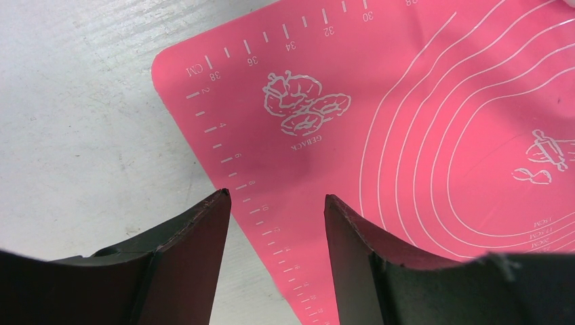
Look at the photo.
Is pixel x=116, y=183 further away from the camera than pixel x=521, y=230? Answer yes or no.
No

What's the distance to pixel x=359, y=28 from the camera position?
5.4 in

Please report the distance between the lens and pixel x=345, y=181.
7.0 in

how far pixel x=359, y=28 from pixel x=161, y=242
4.9 in

Looking at this photo, would you say pixel x=161, y=242 is nearer to the camera than pixel x=504, y=188? Answer yes or no.
Yes

Give the depth of pixel x=501, y=68 relative to the camera.
6.1 in

I need the actual distance from pixel x=501, y=68 to pixel x=345, y=181, not the on-screen one.
4.1 in

